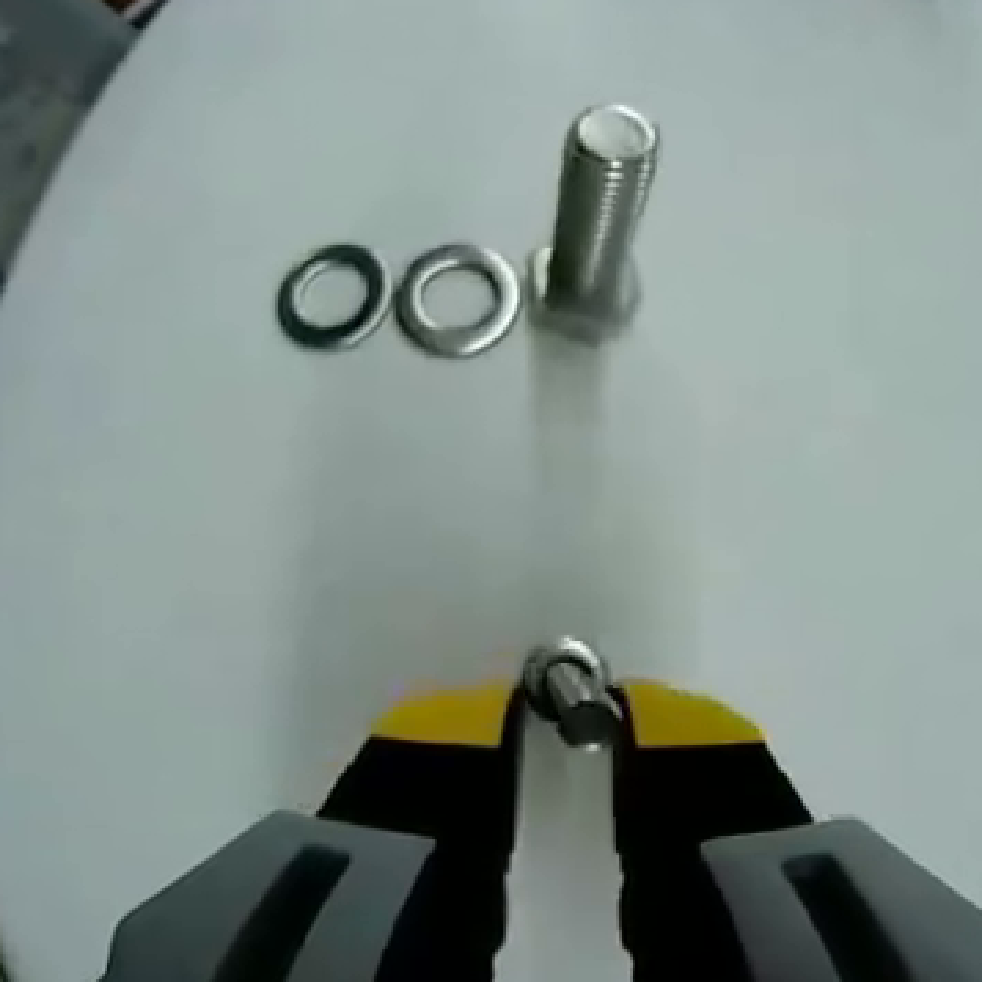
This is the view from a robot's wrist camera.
- How much is the width of the small washer near x=449, y=339? Report lengths in millimetres.
- around 35mm
- the depth at the small washer near x=449, y=339? Report lengths in millimetres.
- around 156mm
